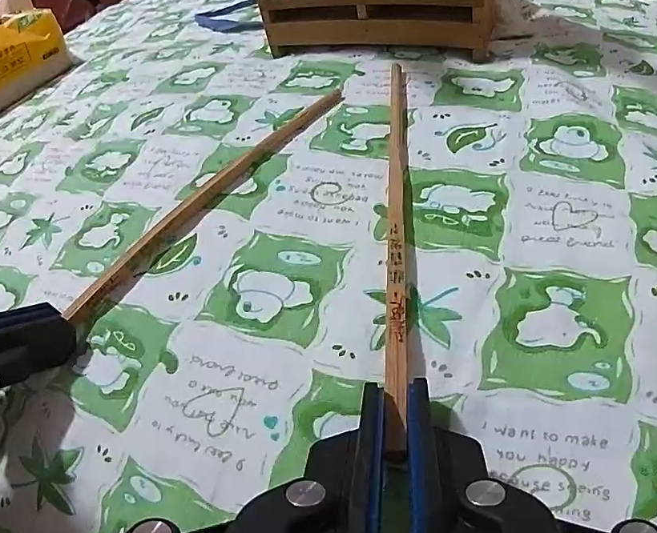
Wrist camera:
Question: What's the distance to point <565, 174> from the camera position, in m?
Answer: 0.173 m

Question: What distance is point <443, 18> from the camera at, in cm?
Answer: 24.9 cm

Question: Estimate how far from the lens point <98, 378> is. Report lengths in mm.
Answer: 151 mm

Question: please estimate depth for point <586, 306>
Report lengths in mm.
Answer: 133 mm

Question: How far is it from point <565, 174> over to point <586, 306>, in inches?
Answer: 2.5 in

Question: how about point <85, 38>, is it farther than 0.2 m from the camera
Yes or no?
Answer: Yes

